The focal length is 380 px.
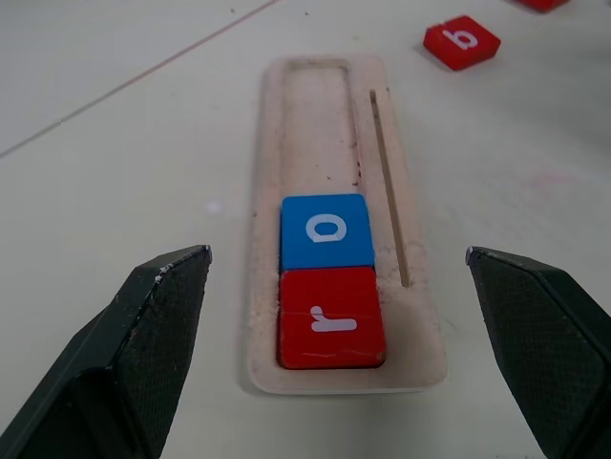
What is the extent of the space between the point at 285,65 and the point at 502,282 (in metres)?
0.148

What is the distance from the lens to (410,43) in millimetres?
204

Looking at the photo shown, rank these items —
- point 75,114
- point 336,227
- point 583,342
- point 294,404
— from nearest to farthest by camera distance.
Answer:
point 583,342 < point 294,404 < point 336,227 < point 75,114

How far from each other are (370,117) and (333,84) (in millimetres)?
29

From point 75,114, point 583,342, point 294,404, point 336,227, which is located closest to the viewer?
point 583,342

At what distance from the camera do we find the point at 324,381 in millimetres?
107

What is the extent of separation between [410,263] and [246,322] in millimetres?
58

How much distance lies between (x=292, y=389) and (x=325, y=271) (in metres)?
0.037

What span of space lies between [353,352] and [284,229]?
0.046 meters

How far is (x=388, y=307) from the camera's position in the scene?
11.9 cm

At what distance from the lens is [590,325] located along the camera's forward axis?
62 millimetres

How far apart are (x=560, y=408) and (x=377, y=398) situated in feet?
0.161

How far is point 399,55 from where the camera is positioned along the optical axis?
0.197 metres

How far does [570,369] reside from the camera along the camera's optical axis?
0.063 metres

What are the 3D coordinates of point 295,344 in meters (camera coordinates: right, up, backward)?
(-0.003, -0.033, -0.110)

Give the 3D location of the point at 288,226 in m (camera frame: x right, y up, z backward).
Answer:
(-0.006, 0.002, -0.130)

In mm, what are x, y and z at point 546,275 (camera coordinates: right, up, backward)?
(48, -9, -73)

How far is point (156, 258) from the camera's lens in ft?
0.280

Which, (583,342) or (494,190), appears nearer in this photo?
(583,342)

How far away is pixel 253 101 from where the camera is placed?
7.03 inches

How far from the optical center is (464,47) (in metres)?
0.191

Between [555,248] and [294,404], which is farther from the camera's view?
[555,248]

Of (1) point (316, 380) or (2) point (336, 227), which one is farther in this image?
(2) point (336, 227)
